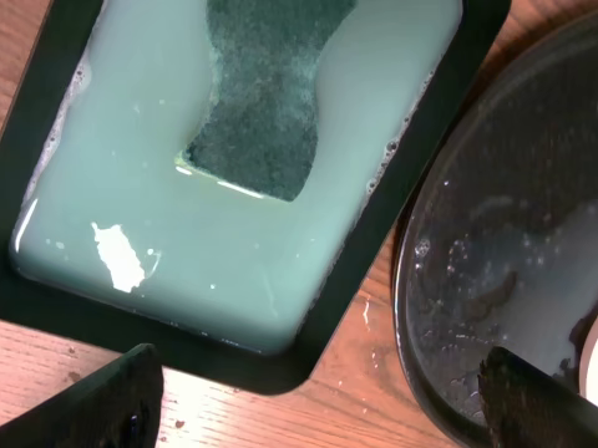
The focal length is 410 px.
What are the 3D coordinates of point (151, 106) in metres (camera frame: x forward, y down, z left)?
(0.220, -0.063, 0.078)

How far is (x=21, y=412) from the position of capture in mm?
259

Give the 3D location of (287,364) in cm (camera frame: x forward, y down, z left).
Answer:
(27.5, 9.5, 0.8)

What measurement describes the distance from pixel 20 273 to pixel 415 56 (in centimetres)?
25.7

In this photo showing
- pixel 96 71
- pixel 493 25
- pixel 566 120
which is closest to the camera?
pixel 96 71

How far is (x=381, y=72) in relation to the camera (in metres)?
0.23

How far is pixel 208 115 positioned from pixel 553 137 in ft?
0.74

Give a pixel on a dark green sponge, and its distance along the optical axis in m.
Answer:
[270, 100], 0.227 m

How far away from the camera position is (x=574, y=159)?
10.74 inches

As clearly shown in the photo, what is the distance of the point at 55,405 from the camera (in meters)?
0.07

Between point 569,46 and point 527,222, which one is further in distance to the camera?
point 527,222

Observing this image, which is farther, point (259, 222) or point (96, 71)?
point (259, 222)

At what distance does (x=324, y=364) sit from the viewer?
0.950 feet

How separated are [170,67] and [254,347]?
178 millimetres

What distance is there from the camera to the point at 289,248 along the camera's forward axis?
0.840 feet

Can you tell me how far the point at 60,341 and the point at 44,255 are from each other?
57mm

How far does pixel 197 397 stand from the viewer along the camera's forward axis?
0.28 meters

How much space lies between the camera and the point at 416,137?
24.7 cm
